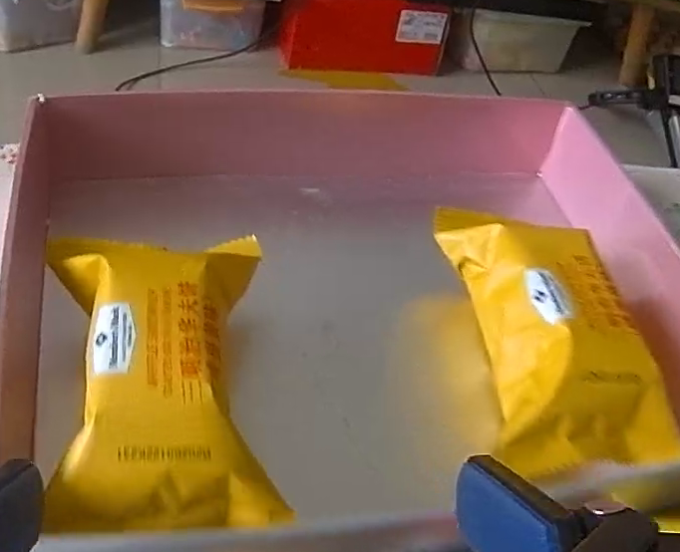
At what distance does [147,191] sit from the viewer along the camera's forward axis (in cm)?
31.1

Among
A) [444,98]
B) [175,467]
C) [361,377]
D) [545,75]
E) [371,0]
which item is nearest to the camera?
[175,467]

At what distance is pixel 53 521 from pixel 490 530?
0.382 ft

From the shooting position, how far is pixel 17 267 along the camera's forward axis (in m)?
0.226

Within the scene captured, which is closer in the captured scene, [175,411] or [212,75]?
[175,411]

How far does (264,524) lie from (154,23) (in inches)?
39.28

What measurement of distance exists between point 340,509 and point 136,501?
0.070m

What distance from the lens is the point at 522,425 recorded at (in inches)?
8.89

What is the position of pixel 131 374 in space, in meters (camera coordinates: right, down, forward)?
(-0.057, 0.027, 0.197)

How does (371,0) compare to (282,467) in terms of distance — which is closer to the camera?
(282,467)

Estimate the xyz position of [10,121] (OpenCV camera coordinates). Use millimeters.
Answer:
(-411, -199, 860)

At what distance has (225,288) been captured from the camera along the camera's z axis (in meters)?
0.239

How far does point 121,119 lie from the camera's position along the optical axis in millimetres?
294

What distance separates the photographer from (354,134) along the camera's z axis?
330 mm

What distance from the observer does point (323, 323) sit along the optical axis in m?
0.282

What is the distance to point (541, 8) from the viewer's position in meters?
1.049

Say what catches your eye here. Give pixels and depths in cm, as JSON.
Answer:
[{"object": "pink box", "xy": [660, 238], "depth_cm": 29.0}]

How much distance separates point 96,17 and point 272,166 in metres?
0.756
